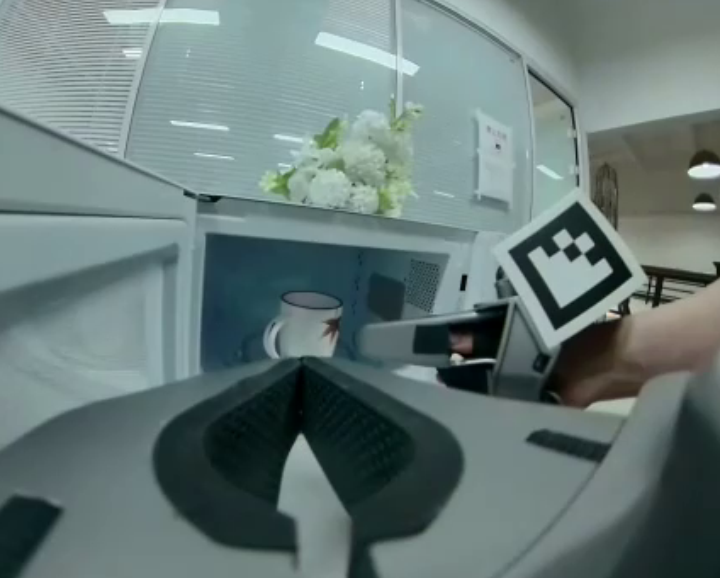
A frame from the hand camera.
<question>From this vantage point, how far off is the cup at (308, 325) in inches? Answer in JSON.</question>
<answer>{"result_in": 11.3}</answer>
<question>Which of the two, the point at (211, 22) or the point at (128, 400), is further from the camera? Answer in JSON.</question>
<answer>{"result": "point at (211, 22)"}</answer>
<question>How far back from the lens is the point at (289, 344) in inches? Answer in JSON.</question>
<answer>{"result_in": 11.5}</answer>
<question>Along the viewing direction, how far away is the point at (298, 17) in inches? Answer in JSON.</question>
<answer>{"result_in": 26.8}</answer>
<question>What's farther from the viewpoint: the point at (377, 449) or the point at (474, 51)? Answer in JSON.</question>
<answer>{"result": "point at (474, 51)"}</answer>
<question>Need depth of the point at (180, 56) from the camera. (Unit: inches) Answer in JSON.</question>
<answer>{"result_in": 21.3}</answer>
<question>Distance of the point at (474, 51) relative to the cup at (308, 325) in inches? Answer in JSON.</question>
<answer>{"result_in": 70.1}</answer>
